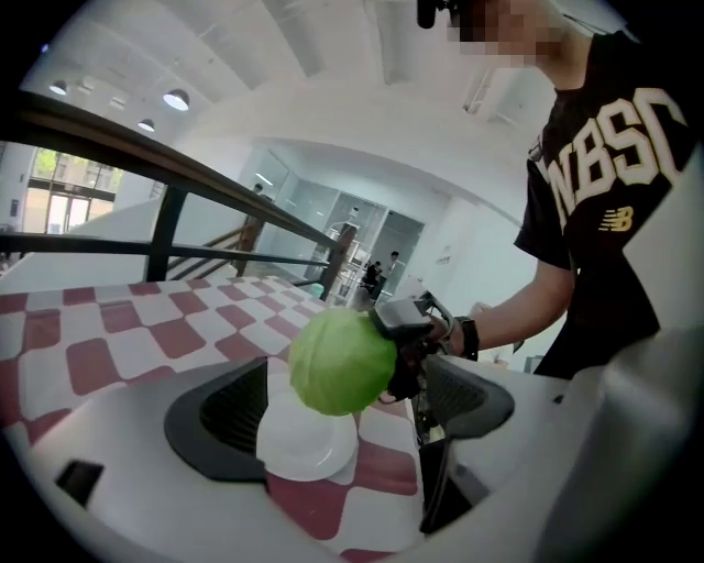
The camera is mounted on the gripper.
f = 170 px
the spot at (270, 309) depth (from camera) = 0.414 m
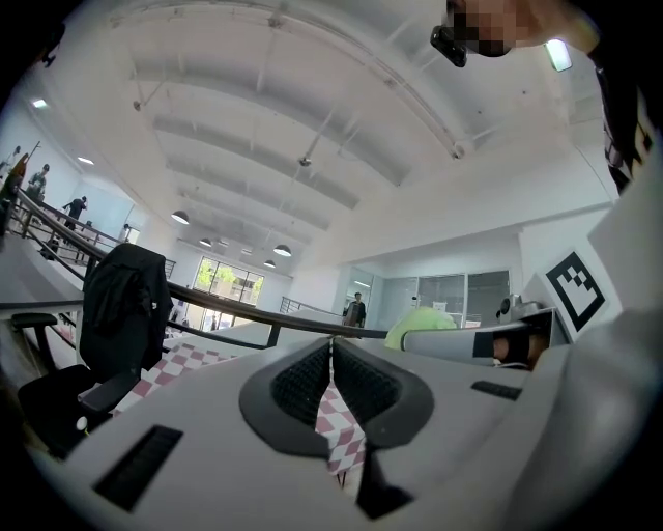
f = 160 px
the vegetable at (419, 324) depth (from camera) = 0.137 m
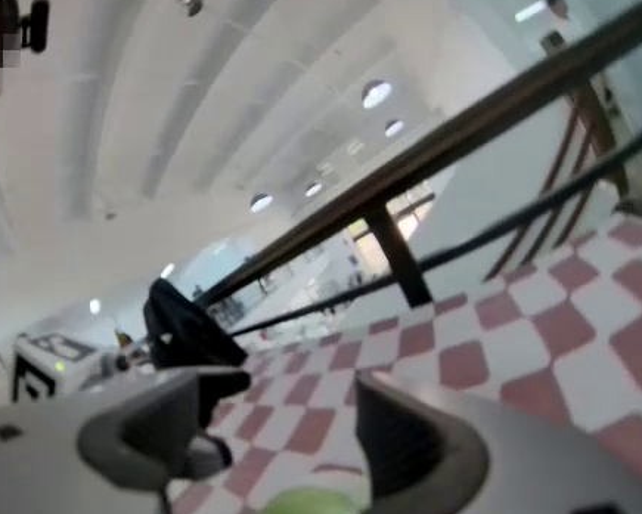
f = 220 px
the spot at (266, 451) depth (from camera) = 0.261 m
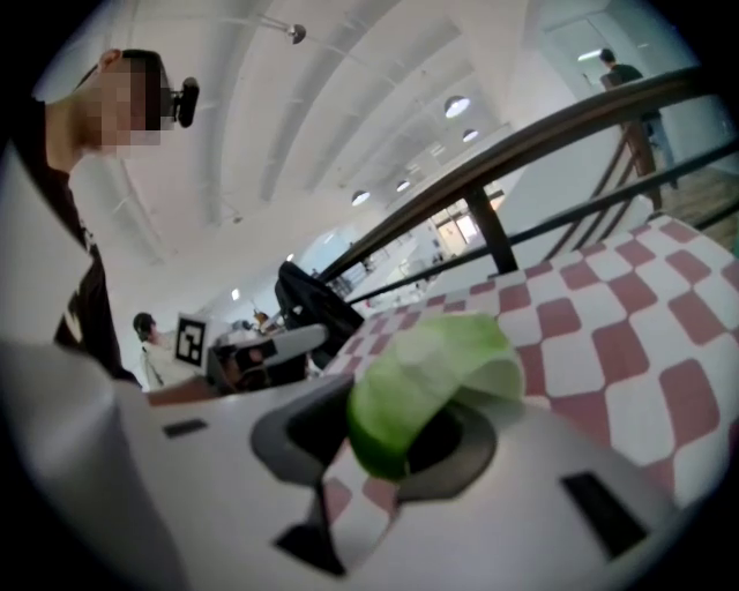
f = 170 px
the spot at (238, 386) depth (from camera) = 0.162 m
